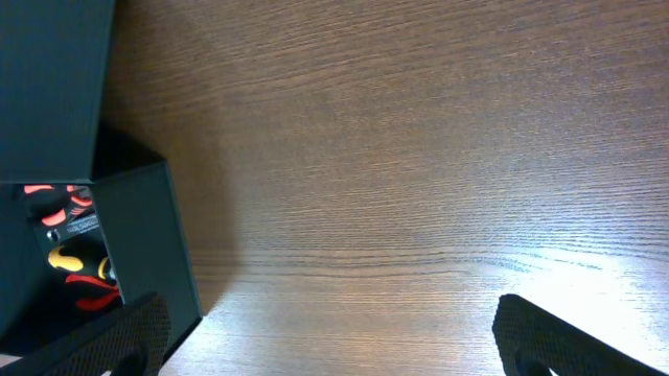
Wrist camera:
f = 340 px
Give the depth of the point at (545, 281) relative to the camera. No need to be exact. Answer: 0.27m
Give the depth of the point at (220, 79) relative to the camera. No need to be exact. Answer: 0.28m
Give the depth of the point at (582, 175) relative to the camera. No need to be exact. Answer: 0.24m
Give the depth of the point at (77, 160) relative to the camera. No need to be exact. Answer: 0.24m
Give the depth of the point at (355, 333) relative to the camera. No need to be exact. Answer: 0.33m
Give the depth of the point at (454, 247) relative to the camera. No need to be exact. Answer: 0.28m
